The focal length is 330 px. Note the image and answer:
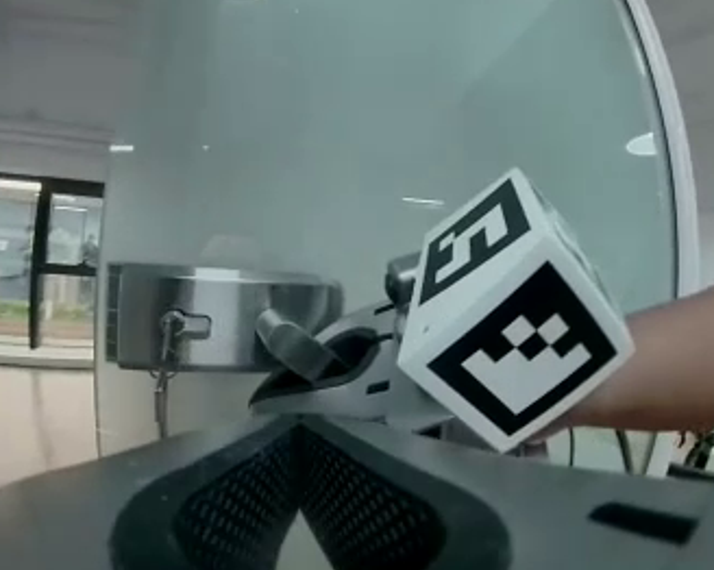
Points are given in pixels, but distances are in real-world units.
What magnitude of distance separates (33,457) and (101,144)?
2515mm

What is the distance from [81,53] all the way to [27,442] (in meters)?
3.304

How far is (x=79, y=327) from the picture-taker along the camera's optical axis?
102.72 inches

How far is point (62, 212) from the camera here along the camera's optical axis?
2.362m

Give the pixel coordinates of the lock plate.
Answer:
(203, 325)

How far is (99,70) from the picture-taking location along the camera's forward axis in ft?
6.803

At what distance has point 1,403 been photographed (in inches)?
55.59

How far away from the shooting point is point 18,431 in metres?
1.241

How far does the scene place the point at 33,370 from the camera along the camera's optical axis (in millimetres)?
2059

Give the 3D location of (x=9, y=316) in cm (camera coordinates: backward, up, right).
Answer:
(-217.0, -42.7, -338.4)

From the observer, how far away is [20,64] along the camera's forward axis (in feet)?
5.246

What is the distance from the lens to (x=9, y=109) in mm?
1643

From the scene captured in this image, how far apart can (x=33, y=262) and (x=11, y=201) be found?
2.181 feet

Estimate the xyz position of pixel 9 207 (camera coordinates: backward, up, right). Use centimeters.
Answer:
(-203.7, 68.0, -332.1)

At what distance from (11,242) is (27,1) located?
2349mm
